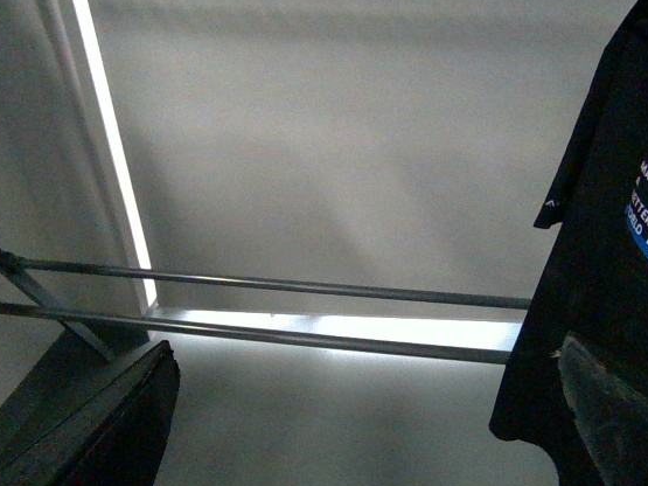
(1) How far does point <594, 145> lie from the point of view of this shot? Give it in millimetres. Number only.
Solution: 601
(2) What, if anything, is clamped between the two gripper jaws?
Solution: Nothing
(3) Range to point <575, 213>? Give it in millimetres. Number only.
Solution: 638
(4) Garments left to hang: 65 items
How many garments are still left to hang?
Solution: There are 65 items left to hang.
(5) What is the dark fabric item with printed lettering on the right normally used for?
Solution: Wearing on the upper body
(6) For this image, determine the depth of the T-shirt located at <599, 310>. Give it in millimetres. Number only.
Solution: 636
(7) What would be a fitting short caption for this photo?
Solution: Black shirt beside metal rails
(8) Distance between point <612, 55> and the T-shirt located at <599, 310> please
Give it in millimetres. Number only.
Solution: 330
